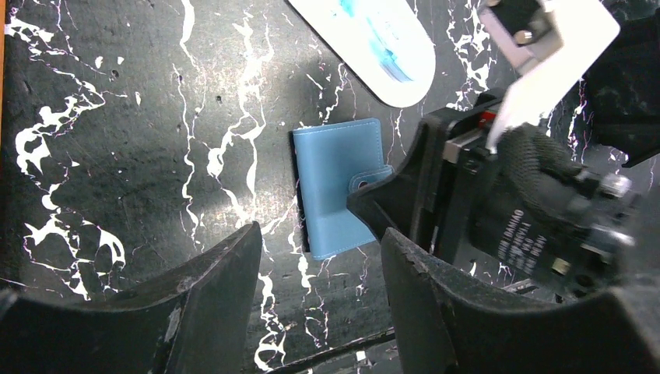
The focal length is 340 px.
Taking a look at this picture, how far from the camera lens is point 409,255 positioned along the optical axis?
10.6cm

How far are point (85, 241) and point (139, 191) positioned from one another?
4.7cm

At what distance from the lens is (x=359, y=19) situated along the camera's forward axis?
0.262m

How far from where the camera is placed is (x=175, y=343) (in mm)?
66

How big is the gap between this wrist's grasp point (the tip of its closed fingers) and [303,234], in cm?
13.2

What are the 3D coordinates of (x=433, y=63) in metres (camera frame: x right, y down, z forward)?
(0.097, -0.112, 0.297)

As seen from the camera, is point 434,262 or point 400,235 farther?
point 400,235

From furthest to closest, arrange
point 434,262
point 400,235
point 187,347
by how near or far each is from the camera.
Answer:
1. point 400,235
2. point 434,262
3. point 187,347

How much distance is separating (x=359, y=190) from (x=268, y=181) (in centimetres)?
7.1

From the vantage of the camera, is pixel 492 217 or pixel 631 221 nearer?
pixel 631 221

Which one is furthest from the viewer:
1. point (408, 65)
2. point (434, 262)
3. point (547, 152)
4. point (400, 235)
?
point (408, 65)

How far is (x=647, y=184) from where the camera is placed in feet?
1.576

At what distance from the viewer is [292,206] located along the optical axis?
0.271 metres

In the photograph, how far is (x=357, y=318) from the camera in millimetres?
317

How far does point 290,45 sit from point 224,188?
0.383ft

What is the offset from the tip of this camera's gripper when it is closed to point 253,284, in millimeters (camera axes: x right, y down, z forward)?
(-26, 20, -14)

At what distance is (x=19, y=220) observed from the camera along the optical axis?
8.00 inches

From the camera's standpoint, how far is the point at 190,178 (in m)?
0.237

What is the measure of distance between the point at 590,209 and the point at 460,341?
11.6cm

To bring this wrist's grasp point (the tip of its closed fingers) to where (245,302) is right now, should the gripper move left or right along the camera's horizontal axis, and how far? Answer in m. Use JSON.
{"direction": "left", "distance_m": 0.026}

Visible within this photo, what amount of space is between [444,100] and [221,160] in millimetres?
208

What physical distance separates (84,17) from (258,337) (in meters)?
0.257

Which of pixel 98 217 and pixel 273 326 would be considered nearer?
pixel 98 217

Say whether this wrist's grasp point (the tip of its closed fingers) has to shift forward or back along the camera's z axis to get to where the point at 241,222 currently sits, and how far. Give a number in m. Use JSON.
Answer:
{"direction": "forward", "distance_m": 0.108}

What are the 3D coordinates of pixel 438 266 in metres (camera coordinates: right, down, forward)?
(0.033, 0.022, 0.097)

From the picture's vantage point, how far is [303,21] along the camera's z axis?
0.249 meters

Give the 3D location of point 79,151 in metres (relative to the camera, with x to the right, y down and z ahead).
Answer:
(-0.153, -0.024, 0.209)
